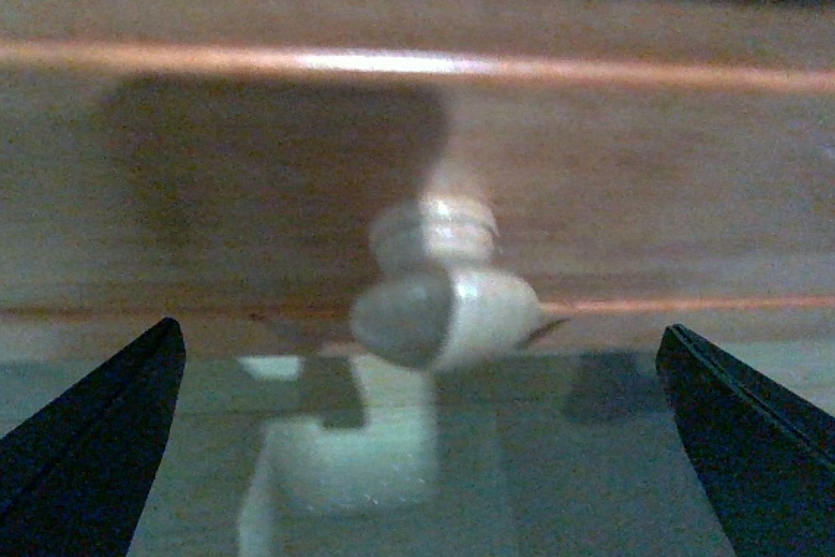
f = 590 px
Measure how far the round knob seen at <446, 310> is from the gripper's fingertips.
Something like 29 mm.

